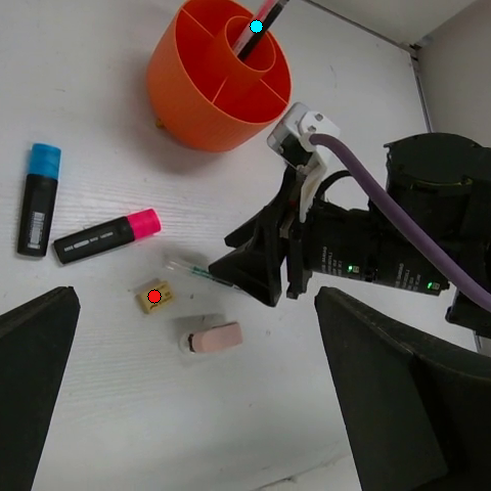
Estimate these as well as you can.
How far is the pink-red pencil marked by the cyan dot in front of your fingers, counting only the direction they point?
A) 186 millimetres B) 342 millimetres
B)
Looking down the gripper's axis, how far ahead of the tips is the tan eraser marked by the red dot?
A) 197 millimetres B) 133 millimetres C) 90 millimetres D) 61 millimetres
B)
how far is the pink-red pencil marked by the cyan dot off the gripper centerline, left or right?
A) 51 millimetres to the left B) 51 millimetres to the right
B)
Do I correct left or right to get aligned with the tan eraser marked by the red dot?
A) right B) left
B)
